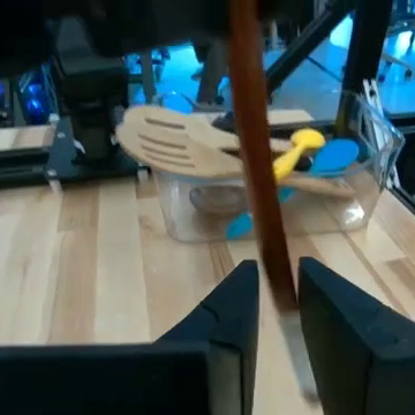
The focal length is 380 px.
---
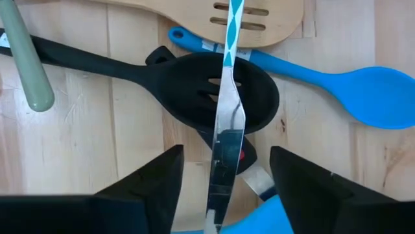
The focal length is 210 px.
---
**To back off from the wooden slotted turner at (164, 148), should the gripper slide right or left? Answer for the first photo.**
right

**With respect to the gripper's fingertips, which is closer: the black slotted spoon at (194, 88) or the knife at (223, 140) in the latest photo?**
knife

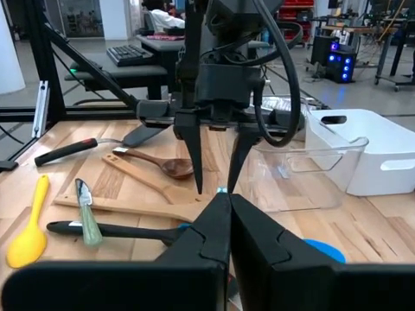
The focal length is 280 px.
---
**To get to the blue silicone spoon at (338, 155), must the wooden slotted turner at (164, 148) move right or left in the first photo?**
right

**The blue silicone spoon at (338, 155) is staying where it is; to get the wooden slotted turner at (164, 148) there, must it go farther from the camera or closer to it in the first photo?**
farther

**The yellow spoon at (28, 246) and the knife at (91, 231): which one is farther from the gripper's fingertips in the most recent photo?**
yellow spoon

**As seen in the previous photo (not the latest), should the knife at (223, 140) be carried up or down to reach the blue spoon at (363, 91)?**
up

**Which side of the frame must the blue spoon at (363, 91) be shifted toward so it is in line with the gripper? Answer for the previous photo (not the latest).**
left

